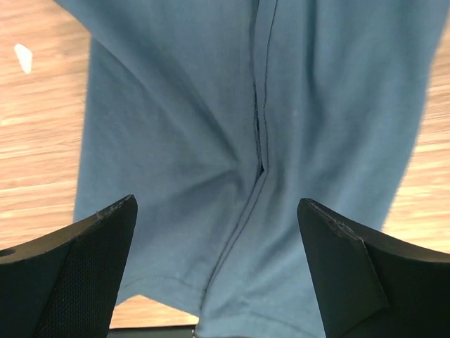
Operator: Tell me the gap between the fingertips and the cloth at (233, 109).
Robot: The gap is 60 mm.
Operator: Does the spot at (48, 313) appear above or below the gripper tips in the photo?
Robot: In the photo, the spot at (48, 313) is below the gripper tips.
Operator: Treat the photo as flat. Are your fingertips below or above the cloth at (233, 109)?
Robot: The fingertips appear below the cloth at (233, 109) in the photo.
